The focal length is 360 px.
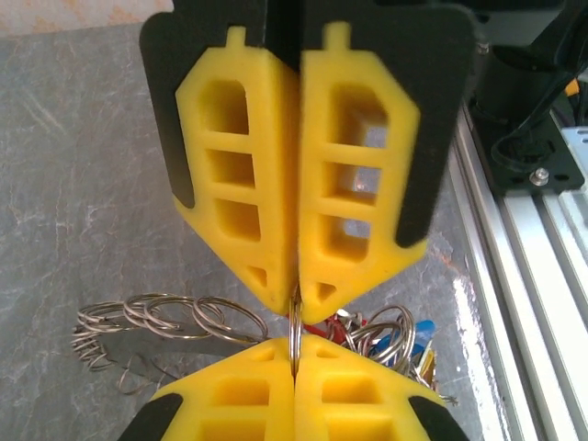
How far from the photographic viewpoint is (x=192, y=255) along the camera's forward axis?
305mm

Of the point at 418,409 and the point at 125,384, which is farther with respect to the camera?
the point at 125,384

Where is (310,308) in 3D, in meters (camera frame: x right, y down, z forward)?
(0.005, 0.020, 0.083)

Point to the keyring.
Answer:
(294,333)

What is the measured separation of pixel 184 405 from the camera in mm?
62

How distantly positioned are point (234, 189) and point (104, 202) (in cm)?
32.3

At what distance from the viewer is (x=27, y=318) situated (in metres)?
0.292

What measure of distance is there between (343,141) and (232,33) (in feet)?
0.089

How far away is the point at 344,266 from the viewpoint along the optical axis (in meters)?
0.075

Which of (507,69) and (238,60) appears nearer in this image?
(238,60)

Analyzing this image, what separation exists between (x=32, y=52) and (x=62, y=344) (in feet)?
1.553

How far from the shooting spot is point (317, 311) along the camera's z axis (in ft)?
0.273

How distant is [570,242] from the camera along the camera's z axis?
0.888 ft

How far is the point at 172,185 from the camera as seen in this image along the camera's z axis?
81 millimetres

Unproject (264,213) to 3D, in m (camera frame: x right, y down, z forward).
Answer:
(-0.005, -0.002, 0.075)

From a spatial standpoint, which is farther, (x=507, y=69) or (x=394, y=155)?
(x=507, y=69)

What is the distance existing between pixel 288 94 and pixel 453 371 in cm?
23.0

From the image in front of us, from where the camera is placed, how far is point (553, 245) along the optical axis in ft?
0.894
